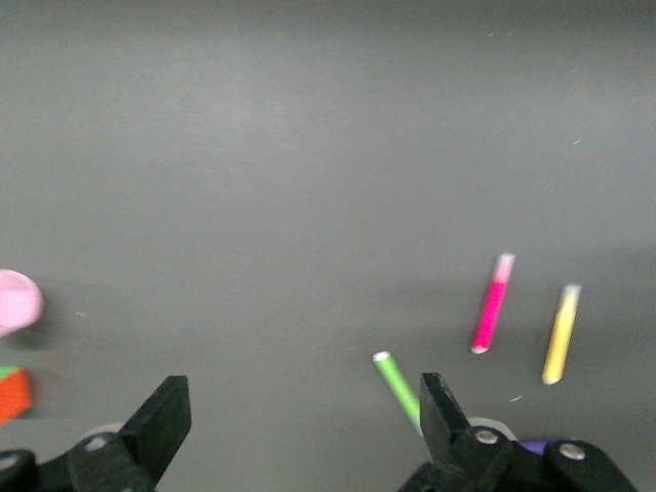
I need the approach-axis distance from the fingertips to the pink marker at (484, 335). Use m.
0.341
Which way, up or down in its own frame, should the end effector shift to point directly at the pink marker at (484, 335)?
down
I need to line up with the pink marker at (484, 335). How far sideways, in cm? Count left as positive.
-20.7
